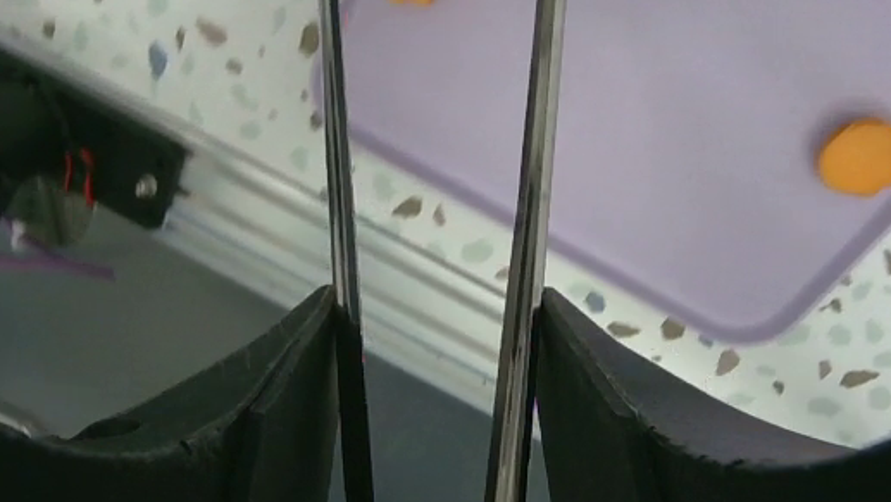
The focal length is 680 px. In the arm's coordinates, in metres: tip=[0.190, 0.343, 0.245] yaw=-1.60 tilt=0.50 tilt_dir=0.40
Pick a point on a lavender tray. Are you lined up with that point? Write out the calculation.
Lavender tray: pixel (750, 12)
Going straight down, the gripper lands at: (541, 74)
Offset right in the image ≈ 0.099 m
Offset up in the image ≈ 0.035 m
Image right, in the arm's axes = (cos(yaw), sin(yaw)) = (cos(-1.60), sin(-1.60)) = (-0.029, -1.000)
Image up, in the arm's axes = (-sin(yaw), cos(yaw)) = (1.000, -0.029)
Move = offset right × image right + offset up × image up = 0.099 × (-0.029, -1.000) + 0.035 × (1.000, -0.029) = (0.032, -0.100) m
Goal = tip + move = (0.190, 0.343) + (0.032, -0.100) = (0.222, 0.243) m
Length of the move = √(0.032² + (-0.100)²) = 0.105 m
Lined up (within 0.02 m)? 0.105 ≥ 0.02, so no
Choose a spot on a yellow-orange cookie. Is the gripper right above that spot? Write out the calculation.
Yellow-orange cookie: pixel (866, 157)
Going straight down, the gripper lands at: (541, 74)
Offset right in the image ≈ 0.161 m
Offset up in the image ≈ -0.029 m
Image right, in the arm's axes = (cos(yaw), sin(yaw)) = (cos(-1.60), sin(-1.60)) = (-0.029, -1.000)
Image up, in the arm's axes = (-sin(yaw), cos(yaw)) = (1.000, -0.029)
Move = offset right × image right + offset up × image up = 0.161 × (-0.029, -1.000) + (-0.029) × (1.000, -0.029) = (-0.034, -0.160) m
Goal = tip + move = (0.190, 0.343) + (-0.034, -0.160) = (0.156, 0.183) m
Length of the move = √((-0.034)² + (-0.160)²) = 0.164 m
Lined up (within 0.02 m)? 0.164 ≥ 0.02, so no
